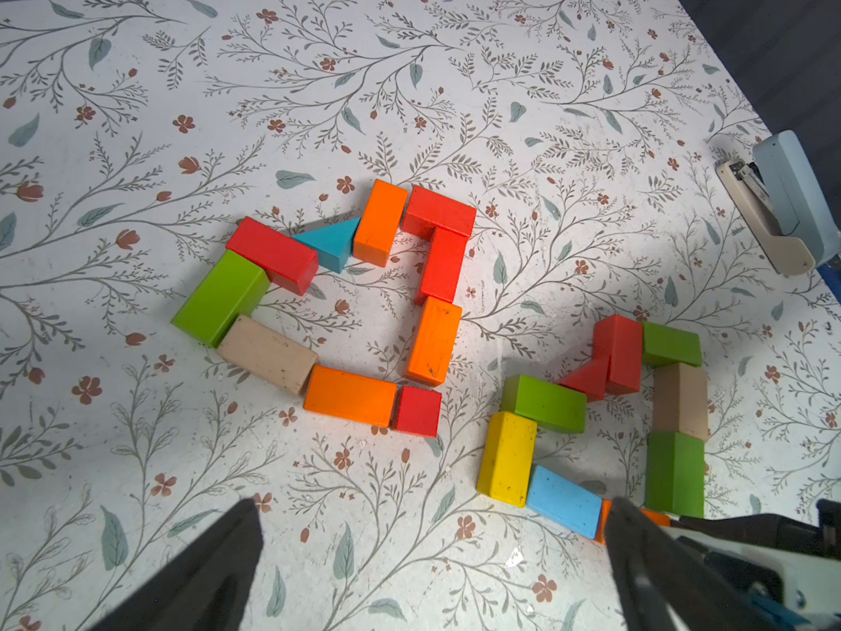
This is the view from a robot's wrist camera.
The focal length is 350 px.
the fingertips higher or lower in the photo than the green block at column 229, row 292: Lower
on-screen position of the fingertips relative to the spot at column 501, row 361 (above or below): Below
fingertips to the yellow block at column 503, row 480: 7.0 in
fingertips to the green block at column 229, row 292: 8.5 in
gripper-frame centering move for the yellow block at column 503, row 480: 2.0 in to the right / 5.0 in down
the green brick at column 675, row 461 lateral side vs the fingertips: Right
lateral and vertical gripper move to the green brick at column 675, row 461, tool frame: 7.9 in to the right / 5.7 in down
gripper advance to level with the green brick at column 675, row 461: 5.8 in
